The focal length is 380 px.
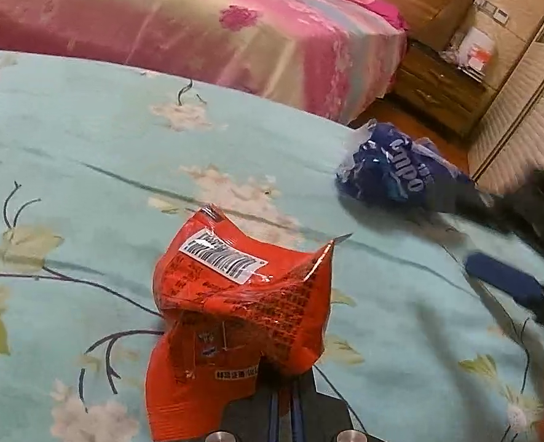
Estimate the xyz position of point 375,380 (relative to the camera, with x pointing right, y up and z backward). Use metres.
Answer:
(0.043, -0.065, -0.146)

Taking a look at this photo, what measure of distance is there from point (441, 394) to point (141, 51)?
0.606 metres

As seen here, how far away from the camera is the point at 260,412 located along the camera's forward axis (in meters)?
0.084

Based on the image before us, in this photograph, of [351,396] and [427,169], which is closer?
[351,396]

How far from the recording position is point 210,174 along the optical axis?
0.209 meters

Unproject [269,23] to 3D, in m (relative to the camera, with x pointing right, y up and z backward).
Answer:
(-0.006, 0.298, -0.525)

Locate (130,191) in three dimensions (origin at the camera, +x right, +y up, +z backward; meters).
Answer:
(-0.068, 0.016, -0.178)

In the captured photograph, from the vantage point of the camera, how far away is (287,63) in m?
0.540

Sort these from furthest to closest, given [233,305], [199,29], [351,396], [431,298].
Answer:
[199,29]
[431,298]
[351,396]
[233,305]

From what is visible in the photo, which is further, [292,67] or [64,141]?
[292,67]

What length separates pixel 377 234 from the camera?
0.226m

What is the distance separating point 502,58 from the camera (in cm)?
153.1

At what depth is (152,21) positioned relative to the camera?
54.0cm

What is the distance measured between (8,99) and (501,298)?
35.4 cm

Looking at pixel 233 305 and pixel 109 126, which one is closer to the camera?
pixel 233 305

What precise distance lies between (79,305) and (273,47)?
0.497 metres

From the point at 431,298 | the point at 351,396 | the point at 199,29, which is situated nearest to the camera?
the point at 351,396

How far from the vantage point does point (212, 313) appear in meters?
0.091

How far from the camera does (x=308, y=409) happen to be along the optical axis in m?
0.082

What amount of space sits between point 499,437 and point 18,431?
20.1 centimetres

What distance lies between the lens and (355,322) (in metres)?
0.168

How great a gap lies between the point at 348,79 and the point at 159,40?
17.13 inches

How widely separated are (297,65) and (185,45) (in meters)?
0.170
